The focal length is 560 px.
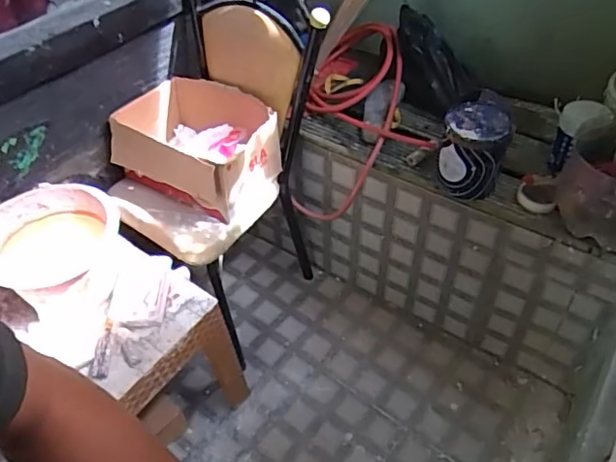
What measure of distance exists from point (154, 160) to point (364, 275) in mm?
742

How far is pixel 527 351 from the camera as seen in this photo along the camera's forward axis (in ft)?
4.97

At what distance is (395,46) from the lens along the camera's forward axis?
58.75 inches

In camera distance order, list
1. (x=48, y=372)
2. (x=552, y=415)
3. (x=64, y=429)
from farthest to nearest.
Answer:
(x=552, y=415) > (x=48, y=372) > (x=64, y=429)

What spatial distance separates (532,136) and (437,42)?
0.34 meters

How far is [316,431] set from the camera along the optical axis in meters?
1.50

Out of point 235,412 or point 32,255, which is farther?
point 235,412

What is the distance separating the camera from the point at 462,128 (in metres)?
1.22

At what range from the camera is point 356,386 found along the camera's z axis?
1579 millimetres

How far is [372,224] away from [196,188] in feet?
1.69

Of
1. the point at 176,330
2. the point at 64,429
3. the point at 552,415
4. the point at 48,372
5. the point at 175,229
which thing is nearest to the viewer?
the point at 64,429

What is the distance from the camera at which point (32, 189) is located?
121.6 cm

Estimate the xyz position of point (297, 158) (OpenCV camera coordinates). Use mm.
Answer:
(-30, -201, 1565)

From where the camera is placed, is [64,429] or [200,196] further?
[200,196]

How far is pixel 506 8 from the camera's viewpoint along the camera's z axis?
4.512 feet

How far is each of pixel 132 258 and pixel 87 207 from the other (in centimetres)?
15.5

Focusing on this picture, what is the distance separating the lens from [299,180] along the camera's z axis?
1.63m

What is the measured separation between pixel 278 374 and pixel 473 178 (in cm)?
78.3

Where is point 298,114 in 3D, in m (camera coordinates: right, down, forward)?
(-0.024, -0.294, 1.415)

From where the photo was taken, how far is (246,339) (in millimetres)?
1695

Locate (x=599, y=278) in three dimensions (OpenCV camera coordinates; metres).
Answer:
(0.638, 0.103, 1.231)

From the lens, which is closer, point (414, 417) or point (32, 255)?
point (32, 255)

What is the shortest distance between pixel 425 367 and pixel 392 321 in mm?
175
